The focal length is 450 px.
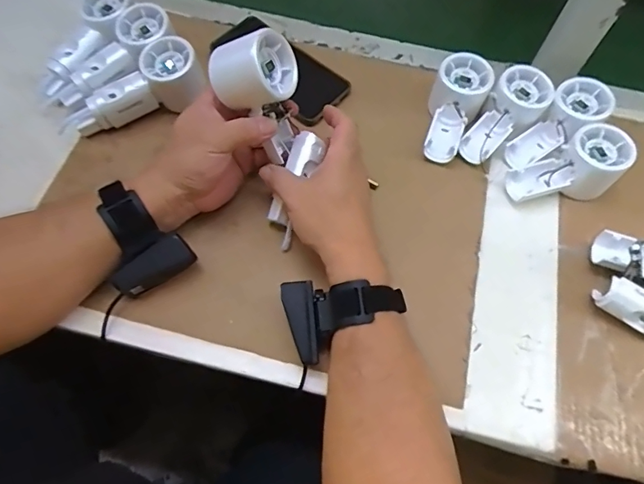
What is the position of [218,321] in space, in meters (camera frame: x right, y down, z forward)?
(-0.102, 0.078, 0.442)

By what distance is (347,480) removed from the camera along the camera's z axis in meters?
0.314

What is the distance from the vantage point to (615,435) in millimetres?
378

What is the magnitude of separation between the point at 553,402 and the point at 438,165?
25.6cm

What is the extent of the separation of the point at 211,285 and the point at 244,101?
0.176 meters

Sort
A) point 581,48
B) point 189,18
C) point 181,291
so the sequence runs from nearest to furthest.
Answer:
point 181,291, point 581,48, point 189,18

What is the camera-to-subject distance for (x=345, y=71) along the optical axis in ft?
1.772

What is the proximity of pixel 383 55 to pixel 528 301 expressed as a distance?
35.2 centimetres

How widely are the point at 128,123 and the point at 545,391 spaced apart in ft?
1.644

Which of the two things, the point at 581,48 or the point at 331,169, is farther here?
the point at 581,48

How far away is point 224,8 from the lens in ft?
1.883

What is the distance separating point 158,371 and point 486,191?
485 millimetres

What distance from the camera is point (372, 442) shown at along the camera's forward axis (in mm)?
310

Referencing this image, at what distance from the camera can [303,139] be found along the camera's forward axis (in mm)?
436

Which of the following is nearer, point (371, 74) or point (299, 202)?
point (299, 202)

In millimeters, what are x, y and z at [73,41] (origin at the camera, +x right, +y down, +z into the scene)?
(-274, -221, 492)

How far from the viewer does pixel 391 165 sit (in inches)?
18.76

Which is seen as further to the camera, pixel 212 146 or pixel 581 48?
pixel 581 48

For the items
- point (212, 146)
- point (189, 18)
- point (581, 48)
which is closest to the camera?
point (212, 146)

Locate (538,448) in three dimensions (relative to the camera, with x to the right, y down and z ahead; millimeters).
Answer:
(182, 174, 374)

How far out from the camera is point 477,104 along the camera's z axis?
484 millimetres

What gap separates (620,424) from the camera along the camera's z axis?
1.255 feet
